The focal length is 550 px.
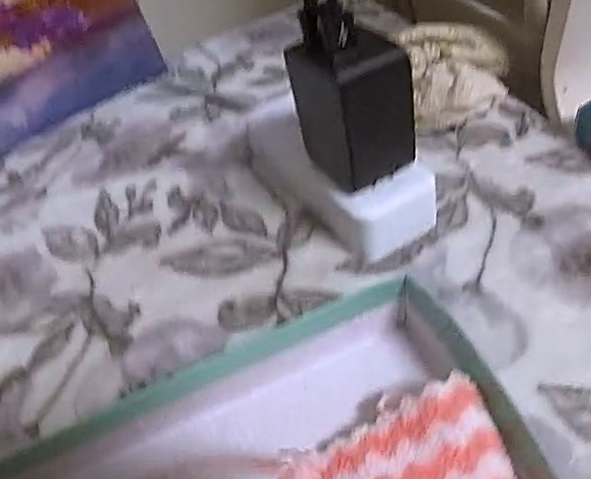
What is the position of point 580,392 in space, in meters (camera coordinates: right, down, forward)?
(0.119, 0.055, 0.199)

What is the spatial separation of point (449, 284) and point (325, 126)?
0.089m

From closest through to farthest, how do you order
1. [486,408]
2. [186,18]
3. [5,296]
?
[486,408], [5,296], [186,18]

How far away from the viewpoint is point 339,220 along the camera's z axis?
0.264 metres

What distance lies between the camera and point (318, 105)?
23.1 centimetres

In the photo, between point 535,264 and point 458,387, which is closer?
point 458,387

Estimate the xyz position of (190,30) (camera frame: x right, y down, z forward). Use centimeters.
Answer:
(-8.7, -19.6, 47.4)

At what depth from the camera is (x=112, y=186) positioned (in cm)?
34.2

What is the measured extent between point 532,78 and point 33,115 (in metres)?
0.385

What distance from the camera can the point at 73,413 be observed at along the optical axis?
0.233m

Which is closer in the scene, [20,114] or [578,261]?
[578,261]

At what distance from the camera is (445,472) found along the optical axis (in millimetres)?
165

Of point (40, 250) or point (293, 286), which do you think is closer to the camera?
point (293, 286)

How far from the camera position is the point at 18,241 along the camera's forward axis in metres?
0.328

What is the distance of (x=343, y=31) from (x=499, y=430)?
15.9 centimetres

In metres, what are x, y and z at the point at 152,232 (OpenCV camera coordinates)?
(-0.080, -0.005, 0.305)

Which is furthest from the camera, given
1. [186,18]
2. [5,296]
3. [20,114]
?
[186,18]

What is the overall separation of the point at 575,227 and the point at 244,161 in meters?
0.190

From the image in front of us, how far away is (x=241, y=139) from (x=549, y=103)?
0.652ft

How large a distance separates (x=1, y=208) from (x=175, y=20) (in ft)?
0.748

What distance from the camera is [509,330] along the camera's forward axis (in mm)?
225

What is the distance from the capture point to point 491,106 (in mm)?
334

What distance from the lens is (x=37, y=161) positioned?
0.391m
